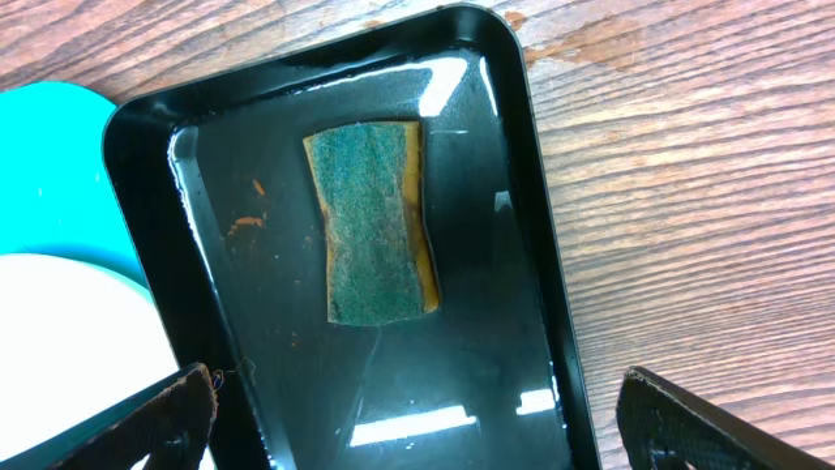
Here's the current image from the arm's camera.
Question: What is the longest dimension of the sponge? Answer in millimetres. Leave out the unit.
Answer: 92

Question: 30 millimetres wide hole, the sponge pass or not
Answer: no

